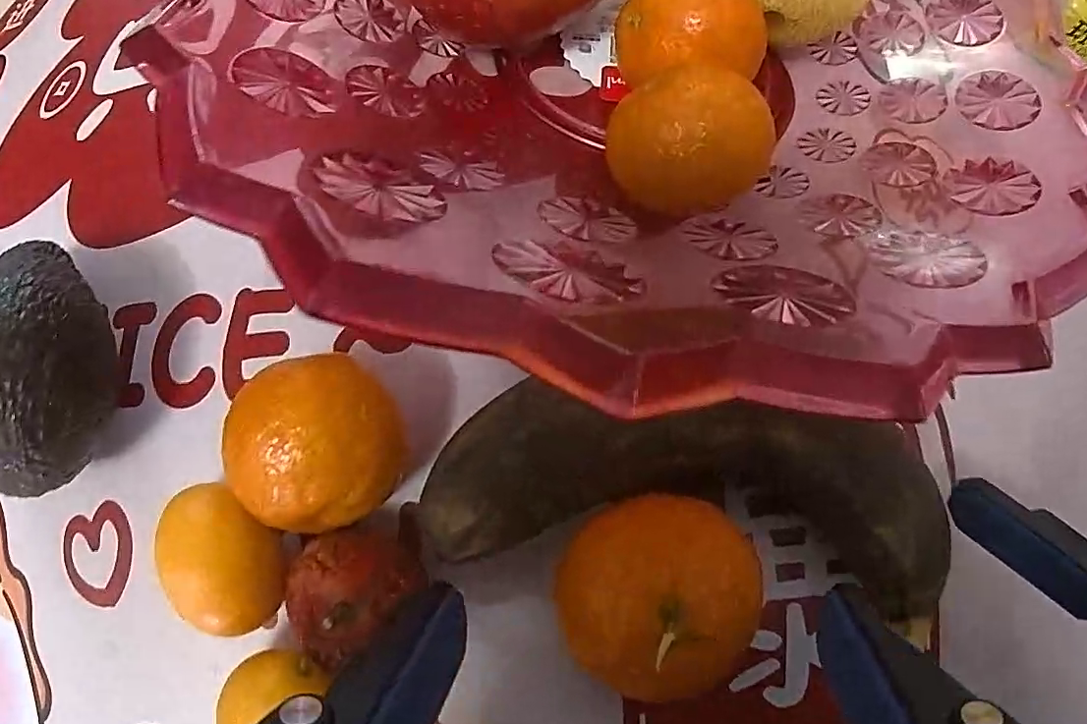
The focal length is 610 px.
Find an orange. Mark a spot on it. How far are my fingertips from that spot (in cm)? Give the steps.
Where the fingertips would meet: at (632, 595), depth ≈ 13.1 cm
Orange: at (661, 581), depth ≈ 11.1 cm
Ahead = object depth − fingertip depth = 11.1 − 13.1 = -2.0 cm
Right of the fingertips ≈ 0.6 cm
Down from the fingertips ≈ -0.8 cm
Distance = √(ahead² + right² + down²) = √((-2.0)² + 0.6² + (-0.8)²) = 2.2 cm
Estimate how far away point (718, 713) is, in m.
0.14
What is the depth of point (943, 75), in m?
0.16
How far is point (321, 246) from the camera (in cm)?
7.5
